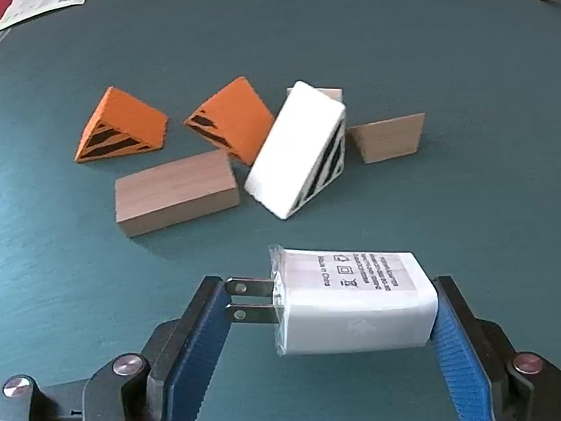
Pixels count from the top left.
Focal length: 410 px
**Question:** Leave the rightmost of the two items and take the other. Which one gets taken, the white charger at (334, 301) or the small tan block at (180, 191)?
A. the small tan block
B. the white charger
**Answer:** A.

**Question:** A point further along the ray from the small tan block at (180, 191) past the white charger lies on which side of the white charger, right or left?
A. right
B. left
**Answer:** A.

**Question:** Dragging both straight at the camera, does the small tan block at (180, 191) reach it after the white charger?
A. yes
B. no
**Answer:** A.

**Question:** If a second camera were placed far out along the first camera's view direction, facing back at it, which object would it see as closer, the white block at (301, 155) or the white charger?
A. the white charger
B. the white block
**Answer:** B.

**Question:** With a gradient filter shading the lower part of the frame, which of the white charger or the small tan block at (180, 191) receives heavier shading?
A. the small tan block
B. the white charger
**Answer:** B.

